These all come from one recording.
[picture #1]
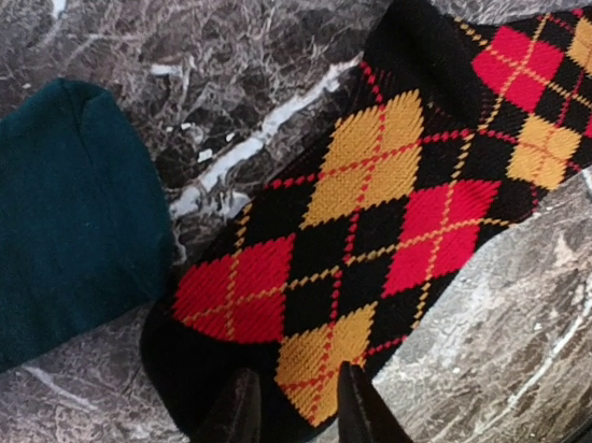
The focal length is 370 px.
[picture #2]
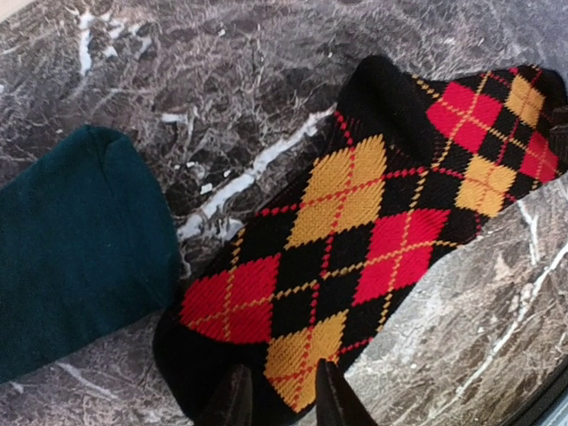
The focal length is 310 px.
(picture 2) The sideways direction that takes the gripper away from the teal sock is right.
